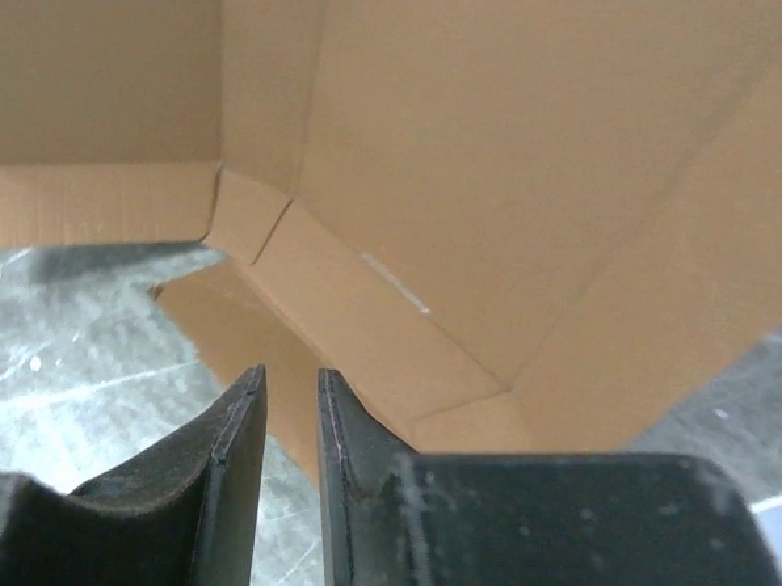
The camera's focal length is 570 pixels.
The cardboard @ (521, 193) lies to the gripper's right.
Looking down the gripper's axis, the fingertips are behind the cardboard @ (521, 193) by 11cm.
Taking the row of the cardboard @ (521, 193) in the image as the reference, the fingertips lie below it.
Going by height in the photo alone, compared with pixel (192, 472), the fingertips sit higher.
